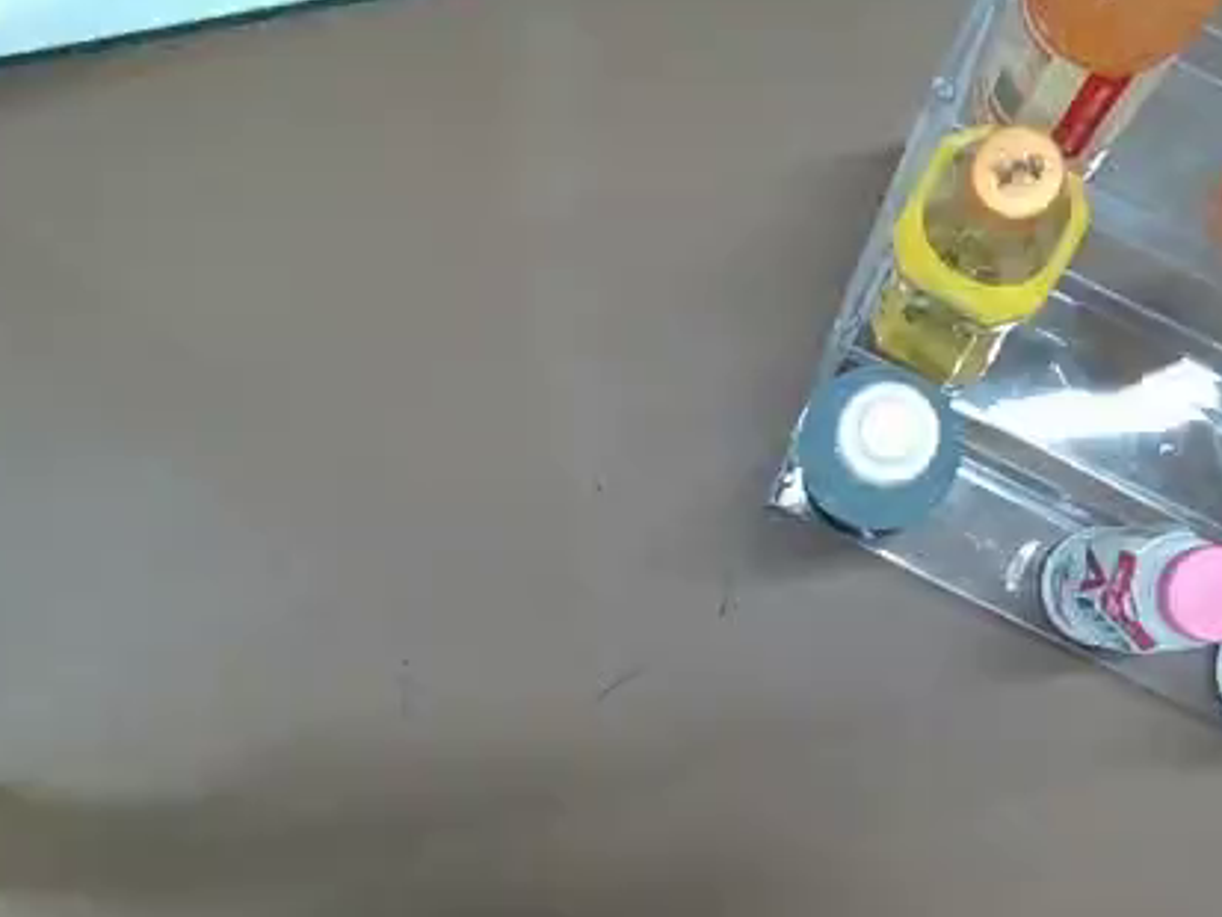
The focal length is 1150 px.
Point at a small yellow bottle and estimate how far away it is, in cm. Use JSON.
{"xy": [989, 229], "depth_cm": 36.1}
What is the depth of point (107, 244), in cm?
67.3
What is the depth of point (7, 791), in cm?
68.6
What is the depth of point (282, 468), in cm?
67.3
